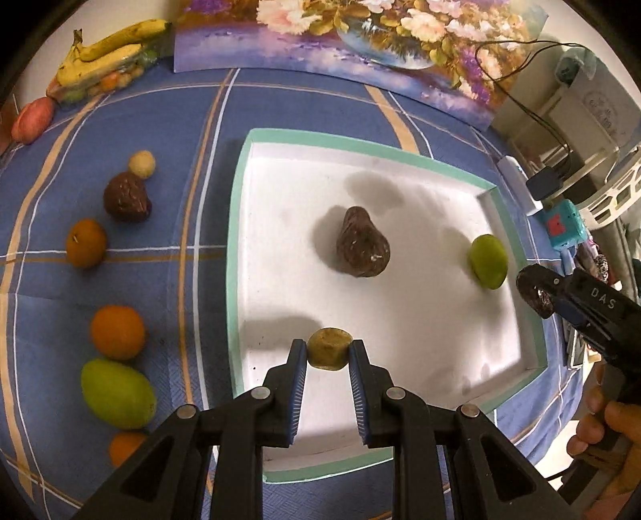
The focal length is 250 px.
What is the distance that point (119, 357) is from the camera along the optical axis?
93 mm

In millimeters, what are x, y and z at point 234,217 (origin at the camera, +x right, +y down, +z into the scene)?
(-52, -37, 132)

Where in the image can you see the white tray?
[240, 224]

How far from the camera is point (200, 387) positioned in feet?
0.397

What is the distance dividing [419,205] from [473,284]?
9.2 centimetres

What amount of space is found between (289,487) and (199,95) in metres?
0.369

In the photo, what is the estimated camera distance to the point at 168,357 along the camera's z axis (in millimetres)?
121

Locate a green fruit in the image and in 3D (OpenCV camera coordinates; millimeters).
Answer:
(488,261), at (147, -18, 185)

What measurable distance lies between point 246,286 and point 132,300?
80 millimetres

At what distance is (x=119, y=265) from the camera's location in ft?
0.411

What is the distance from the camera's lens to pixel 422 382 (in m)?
0.159

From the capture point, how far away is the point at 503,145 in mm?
407

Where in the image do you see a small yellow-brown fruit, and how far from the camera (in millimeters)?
(329, 347), 111 millimeters

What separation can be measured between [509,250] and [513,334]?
9.9 cm

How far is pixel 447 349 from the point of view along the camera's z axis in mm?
173

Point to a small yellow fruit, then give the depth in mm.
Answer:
(141, 163), 134 mm

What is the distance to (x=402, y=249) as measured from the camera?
190 mm

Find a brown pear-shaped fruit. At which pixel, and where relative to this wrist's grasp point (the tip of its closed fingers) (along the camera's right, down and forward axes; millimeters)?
(361, 244), offset (23, -57, 15)

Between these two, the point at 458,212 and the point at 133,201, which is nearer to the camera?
the point at 133,201

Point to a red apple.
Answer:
[33,120]

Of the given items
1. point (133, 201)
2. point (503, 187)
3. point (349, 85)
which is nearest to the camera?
point (133, 201)

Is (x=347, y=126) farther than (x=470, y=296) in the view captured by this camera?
Yes

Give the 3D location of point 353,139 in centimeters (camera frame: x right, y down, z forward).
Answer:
(2.4, -11.8, 17.9)
